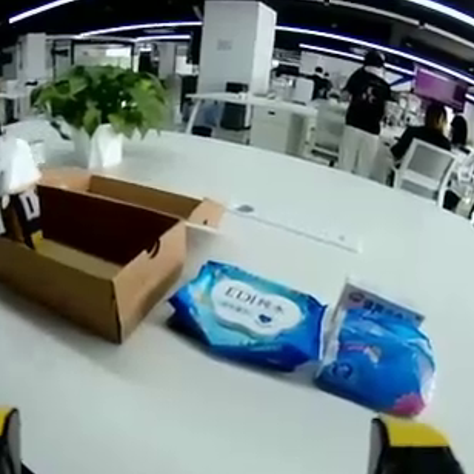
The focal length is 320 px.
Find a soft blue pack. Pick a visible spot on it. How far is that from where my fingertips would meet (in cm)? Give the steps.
Where the fingertips would meet: at (221, 397), depth ~ 12.8 cm
Soft blue pack: at (251, 319), depth ~ 35.5 cm
Ahead = object depth - fingertip depth = 35.5 - 12.8 = 22.7 cm
Right of the fingertips ~ 5.2 cm
Down from the fingertips ~ 0.5 cm
Distance = sqrt(ahead**2 + right**2 + down**2) = sqrt(22.7**2 + 5.2**2 + 0.5**2) = 23.3 cm
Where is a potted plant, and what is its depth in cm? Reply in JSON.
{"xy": [108, 103], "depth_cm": 72.9}
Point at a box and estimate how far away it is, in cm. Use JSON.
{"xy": [108, 260], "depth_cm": 48.0}
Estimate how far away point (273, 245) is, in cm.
55.8
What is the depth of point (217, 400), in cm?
29.9
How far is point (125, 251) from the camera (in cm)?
47.6
